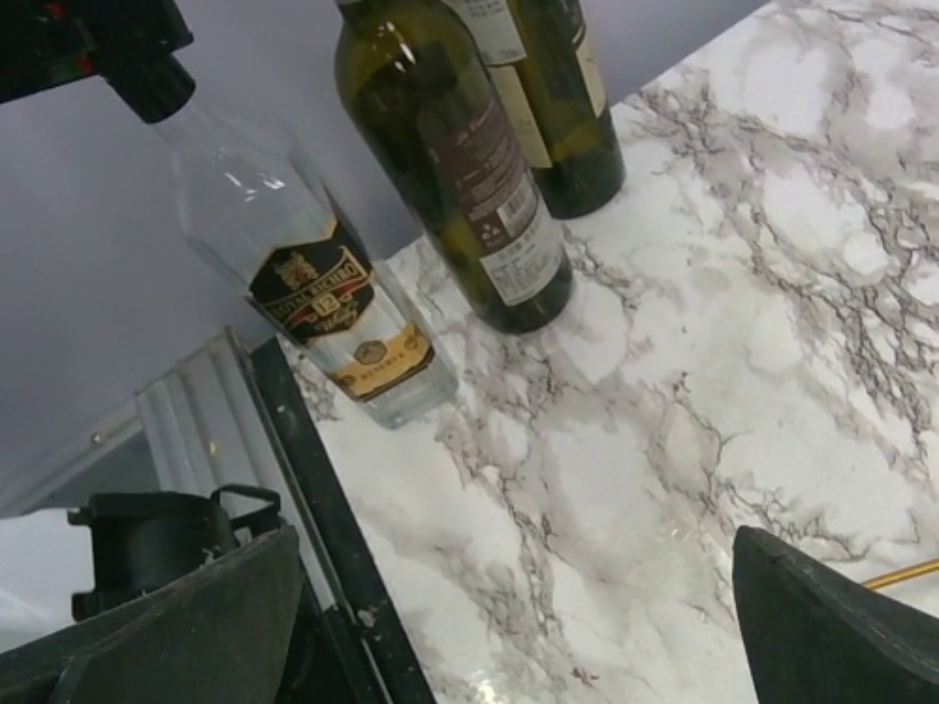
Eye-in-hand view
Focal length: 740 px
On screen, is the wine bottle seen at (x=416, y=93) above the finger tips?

yes

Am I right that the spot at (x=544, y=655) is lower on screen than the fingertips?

yes

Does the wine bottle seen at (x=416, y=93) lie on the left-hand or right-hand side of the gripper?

left

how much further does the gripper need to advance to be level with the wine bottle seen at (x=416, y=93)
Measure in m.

0.270

